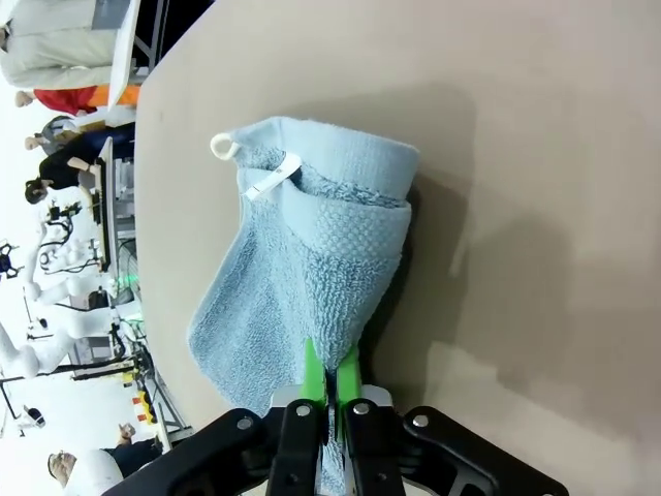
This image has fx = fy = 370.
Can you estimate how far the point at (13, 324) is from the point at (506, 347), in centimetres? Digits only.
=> 420.0
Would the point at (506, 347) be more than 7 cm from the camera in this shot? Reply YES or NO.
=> YES
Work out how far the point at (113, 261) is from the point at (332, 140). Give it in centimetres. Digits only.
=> 153.6
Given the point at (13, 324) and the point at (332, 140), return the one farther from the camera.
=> point at (13, 324)
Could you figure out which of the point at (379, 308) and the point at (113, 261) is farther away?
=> point at (113, 261)
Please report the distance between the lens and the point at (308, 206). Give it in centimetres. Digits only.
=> 13.8
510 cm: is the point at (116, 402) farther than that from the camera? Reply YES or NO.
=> NO
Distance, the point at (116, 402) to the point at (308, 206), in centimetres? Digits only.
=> 342.4
